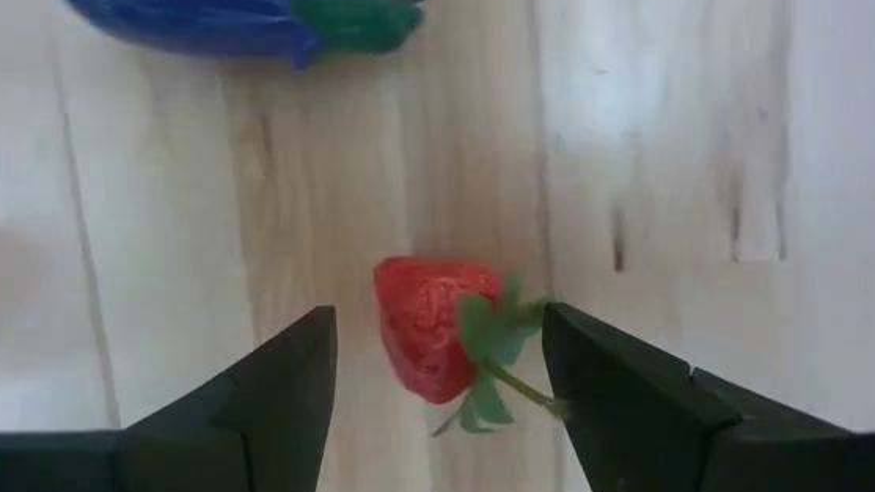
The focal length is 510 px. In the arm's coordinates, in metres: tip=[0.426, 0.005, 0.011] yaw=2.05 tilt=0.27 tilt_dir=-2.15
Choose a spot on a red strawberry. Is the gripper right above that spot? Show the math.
Red strawberry: pixel (437, 327)
Spot straight below the gripper: (444, 322)
Error right in the image ≈ -0.002 m
Error up in the image ≈ 0.001 m
Image right, in the arm's axes = (cos(yaw), sin(yaw)) = (cos(2.05), sin(2.05)) = (-0.461, 0.887)
Image up, in the arm's axes = (-sin(yaw), cos(yaw)) = (-0.887, -0.461)
Move = error right × image right + error up × image up = -0.002 × (-0.461, 0.887) + 0.001 × (-0.887, -0.461) = (0.000, -0.002) m
New position = tip + move = (0.426, 0.005) + (0.000, -0.002) = (0.426, 0.003) m
Distance to move = √(0.000² + (-0.002)²) = 0.002 m
Lined up (within 0.02 m)? 0.002 < 0.02, so yes
